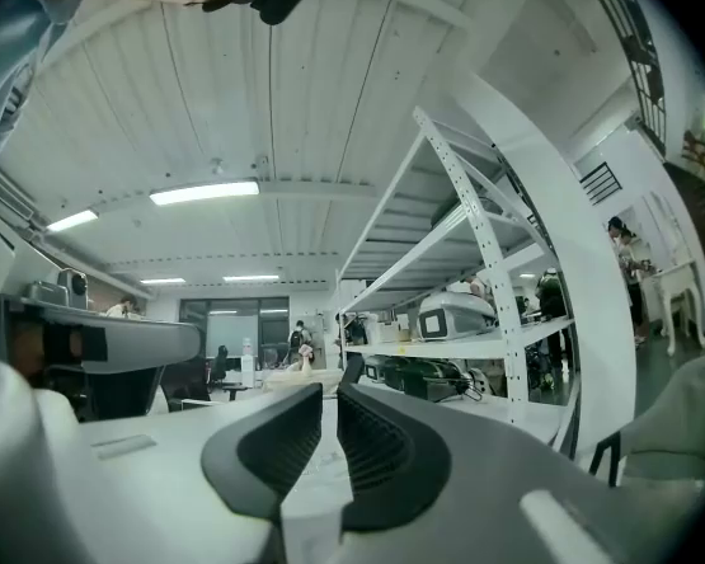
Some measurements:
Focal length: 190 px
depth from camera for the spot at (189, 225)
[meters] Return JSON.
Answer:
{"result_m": 2.29}
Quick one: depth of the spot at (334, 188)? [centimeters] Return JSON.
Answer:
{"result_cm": 213}
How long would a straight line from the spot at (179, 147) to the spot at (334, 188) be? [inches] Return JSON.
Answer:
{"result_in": 68}
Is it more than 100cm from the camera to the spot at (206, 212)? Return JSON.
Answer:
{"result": true}
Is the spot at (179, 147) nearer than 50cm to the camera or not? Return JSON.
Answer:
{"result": false}
